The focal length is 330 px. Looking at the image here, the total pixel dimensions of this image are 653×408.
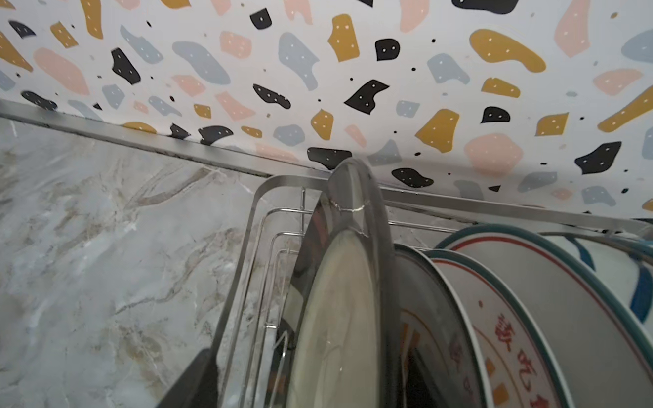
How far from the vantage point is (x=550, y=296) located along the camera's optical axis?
15.0cm

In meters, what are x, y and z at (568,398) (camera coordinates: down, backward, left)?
(0.063, -0.126, -0.085)

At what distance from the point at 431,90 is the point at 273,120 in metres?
0.173

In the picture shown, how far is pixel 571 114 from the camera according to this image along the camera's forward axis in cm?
30.2

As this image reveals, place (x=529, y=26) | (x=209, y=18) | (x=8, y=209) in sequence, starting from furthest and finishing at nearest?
1. (x=8, y=209)
2. (x=209, y=18)
3. (x=529, y=26)

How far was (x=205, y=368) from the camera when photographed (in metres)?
0.081

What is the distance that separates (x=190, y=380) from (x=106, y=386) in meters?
0.261

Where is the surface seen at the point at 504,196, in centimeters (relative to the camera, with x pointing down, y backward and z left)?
(-0.9, -40.0, -20.8)

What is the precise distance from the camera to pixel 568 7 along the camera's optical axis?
0.770 ft

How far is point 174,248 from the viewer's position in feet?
1.093

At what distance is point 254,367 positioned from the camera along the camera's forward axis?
0.287 metres

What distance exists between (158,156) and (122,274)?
139mm

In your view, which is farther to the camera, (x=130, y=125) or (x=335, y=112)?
(x=130, y=125)

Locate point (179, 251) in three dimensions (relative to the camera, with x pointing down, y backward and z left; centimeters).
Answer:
(4.4, -33.2, 14.9)

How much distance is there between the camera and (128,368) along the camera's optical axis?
0.277 metres

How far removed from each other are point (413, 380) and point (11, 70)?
1.795 feet

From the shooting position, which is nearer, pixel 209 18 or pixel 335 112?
pixel 209 18

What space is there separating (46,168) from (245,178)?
0.230 m

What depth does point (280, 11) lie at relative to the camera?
0.272 m

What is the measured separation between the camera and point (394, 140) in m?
0.365

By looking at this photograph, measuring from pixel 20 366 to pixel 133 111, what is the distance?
0.269 m

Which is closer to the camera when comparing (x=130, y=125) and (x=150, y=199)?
(x=150, y=199)

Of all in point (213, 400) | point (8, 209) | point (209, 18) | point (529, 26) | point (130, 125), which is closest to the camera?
point (213, 400)
